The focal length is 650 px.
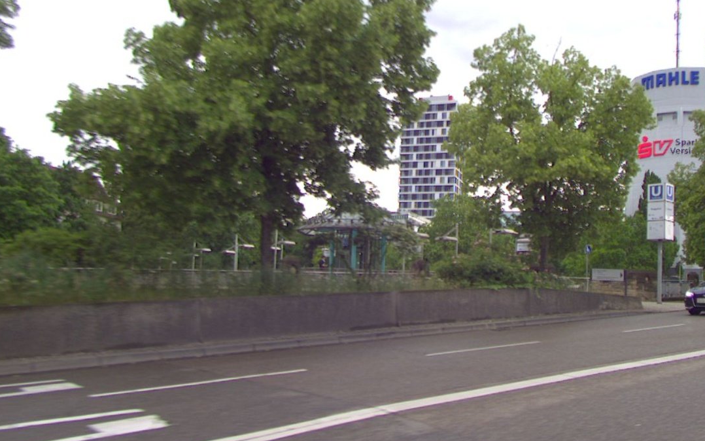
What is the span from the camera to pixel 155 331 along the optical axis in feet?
39.6

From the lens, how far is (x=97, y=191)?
13.8 m

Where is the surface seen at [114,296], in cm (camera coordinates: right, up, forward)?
(-444, -136, 1223)

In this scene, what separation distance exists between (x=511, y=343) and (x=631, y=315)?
8.95 metres

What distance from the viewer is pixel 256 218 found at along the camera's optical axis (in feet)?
50.7

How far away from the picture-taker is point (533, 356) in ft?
31.9

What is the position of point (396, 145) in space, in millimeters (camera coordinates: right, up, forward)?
(1079, 1733, 15750)

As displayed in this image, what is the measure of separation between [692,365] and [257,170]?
9.06 meters

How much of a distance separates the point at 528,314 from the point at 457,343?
6.69 meters

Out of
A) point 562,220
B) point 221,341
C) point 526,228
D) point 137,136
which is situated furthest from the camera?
point 562,220

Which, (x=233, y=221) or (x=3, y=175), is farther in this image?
(x=3, y=175)

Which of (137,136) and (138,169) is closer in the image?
(137,136)

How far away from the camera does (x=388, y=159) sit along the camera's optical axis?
16019mm

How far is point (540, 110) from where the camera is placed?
20404mm

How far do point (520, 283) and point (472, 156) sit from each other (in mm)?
4558

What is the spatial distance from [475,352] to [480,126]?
38.9ft

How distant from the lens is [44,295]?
37.5ft

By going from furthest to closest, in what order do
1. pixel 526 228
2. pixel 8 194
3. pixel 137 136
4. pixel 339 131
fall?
pixel 8 194, pixel 526 228, pixel 339 131, pixel 137 136

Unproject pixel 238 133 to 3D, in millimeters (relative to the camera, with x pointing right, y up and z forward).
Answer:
(-2206, 1617, 12796)

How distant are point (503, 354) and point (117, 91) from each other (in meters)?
8.14

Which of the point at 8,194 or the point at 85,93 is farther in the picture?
the point at 8,194

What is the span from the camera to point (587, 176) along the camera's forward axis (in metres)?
18.3

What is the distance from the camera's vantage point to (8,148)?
223ft
